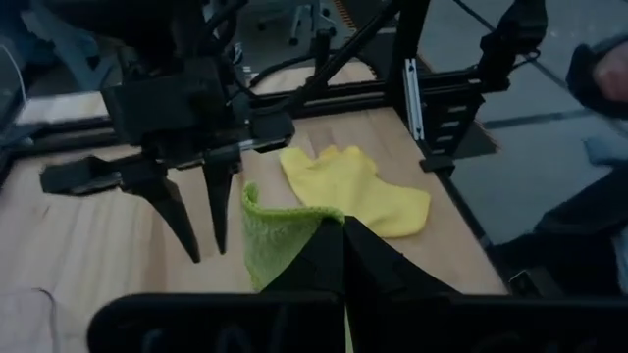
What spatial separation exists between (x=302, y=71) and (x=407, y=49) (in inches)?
10.73

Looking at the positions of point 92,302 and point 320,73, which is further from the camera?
point 320,73

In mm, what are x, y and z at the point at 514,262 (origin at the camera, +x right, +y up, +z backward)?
(317, -132, -503)

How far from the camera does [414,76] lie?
60.5 centimetres

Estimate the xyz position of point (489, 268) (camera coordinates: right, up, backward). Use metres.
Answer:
(0.244, -0.125, -0.445)

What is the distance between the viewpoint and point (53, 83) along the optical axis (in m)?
2.123

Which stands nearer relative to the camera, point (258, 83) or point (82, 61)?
point (258, 83)

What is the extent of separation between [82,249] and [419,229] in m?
0.492

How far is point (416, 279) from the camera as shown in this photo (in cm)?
6.3

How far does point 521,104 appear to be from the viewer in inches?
60.43

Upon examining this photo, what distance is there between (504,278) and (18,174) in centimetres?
79.8

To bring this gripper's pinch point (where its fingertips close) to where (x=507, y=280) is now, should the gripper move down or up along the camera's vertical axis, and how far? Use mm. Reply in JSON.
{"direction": "down", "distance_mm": 118}

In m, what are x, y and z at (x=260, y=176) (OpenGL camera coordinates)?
(-0.096, 0.005, -0.549)

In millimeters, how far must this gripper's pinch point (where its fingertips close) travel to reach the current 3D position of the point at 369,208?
377

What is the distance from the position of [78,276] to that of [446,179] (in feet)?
1.897

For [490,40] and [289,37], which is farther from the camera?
[289,37]

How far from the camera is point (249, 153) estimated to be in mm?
587

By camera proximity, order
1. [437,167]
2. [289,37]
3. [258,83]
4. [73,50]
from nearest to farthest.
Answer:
[437,167] → [258,83] → [73,50] → [289,37]

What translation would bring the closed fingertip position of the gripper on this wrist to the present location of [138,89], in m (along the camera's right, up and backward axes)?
(-0.116, 0.073, -0.079)

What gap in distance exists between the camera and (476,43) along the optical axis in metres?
2.684

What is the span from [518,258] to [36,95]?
2705 mm

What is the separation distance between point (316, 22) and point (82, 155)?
232.8 centimetres

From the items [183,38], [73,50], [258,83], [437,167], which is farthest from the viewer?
[73,50]

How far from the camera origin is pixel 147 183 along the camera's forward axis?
23.2cm

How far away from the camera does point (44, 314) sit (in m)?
0.396

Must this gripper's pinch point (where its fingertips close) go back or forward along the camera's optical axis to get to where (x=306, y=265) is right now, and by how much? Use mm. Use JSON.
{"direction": "back", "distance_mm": 39}

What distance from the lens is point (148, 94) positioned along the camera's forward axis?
191 mm
